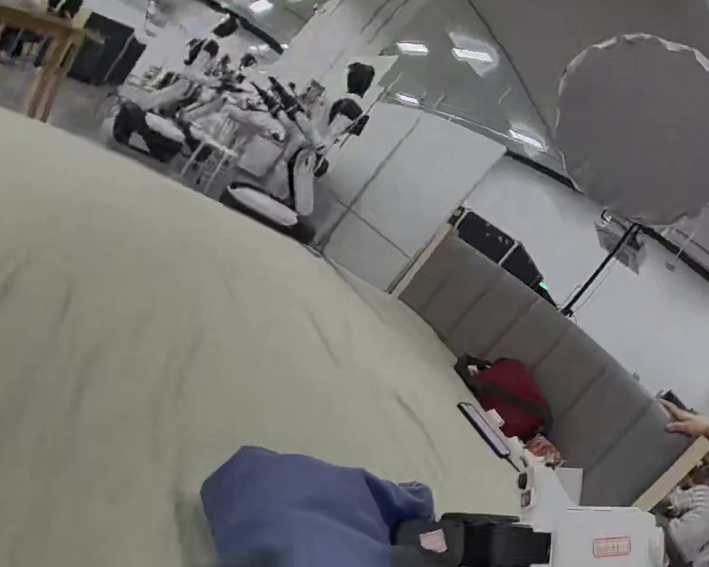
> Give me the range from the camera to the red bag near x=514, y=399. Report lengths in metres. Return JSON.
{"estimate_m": 0.948}
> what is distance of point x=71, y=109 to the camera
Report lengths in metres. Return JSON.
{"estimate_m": 3.447}
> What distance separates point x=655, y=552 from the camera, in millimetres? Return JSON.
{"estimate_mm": 194}
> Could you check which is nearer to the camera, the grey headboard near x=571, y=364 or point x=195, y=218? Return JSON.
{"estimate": "point x=195, y=218"}
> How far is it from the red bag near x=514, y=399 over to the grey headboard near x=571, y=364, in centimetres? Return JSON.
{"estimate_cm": 22.3}
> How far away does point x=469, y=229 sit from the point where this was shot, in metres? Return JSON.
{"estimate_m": 4.836}
